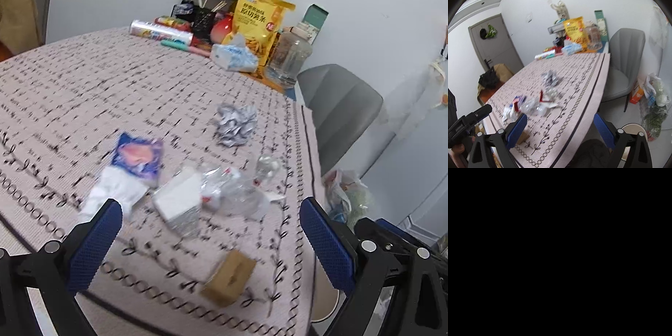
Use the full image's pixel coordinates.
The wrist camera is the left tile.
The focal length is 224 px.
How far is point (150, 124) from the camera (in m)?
0.33
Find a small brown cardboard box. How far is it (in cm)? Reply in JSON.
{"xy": [228, 276], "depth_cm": 15.7}
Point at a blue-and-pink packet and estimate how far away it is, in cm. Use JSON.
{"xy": [139, 156], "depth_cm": 24.0}
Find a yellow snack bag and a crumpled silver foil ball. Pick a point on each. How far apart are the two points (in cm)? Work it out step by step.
Yellow snack bag: at (257, 17), depth ≈ 72.6 cm
Crumpled silver foil ball: at (235, 123), depth ≈ 33.4 cm
Offset in the image plane ≈ 44.1 cm
Depth offset = 72.6 - 33.4 = 39.2 cm
Distance = sqrt(offset in the image plane^2 + depth offset^2) = sqrt(44.1^2 + 39.2^2) = 59.0 cm
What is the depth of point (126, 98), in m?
0.35
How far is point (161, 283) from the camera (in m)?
0.16
